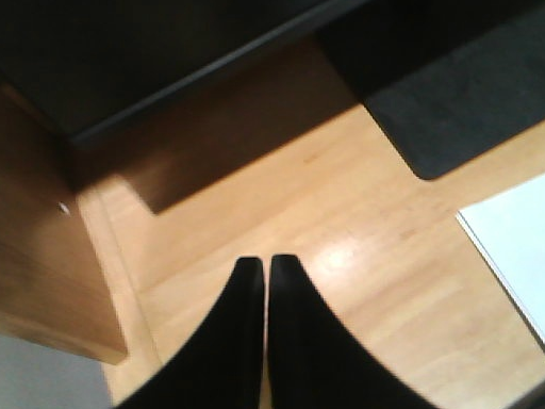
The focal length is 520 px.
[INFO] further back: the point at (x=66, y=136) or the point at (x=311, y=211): the point at (x=311, y=211)
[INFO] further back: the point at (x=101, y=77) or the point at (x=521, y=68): the point at (x=521, y=68)
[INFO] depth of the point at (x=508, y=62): 403 mm
